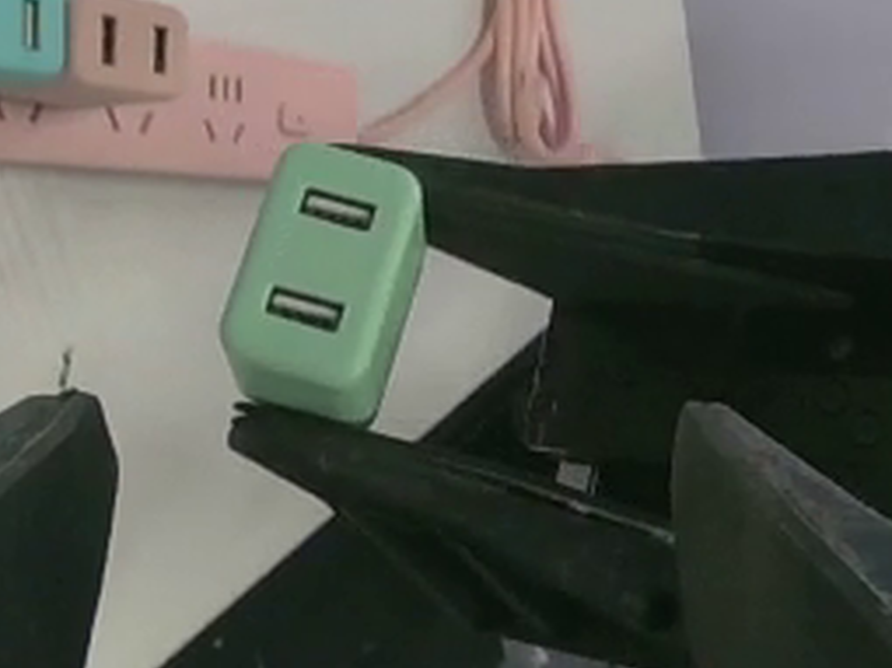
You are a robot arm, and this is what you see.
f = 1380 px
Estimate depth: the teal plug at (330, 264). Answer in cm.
22.8 centimeters
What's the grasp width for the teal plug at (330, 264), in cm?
2.9 centimeters
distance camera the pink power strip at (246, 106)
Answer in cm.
45.4 centimeters
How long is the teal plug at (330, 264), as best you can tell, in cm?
4.5 centimeters
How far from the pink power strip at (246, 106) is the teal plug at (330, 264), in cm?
23.6 centimeters
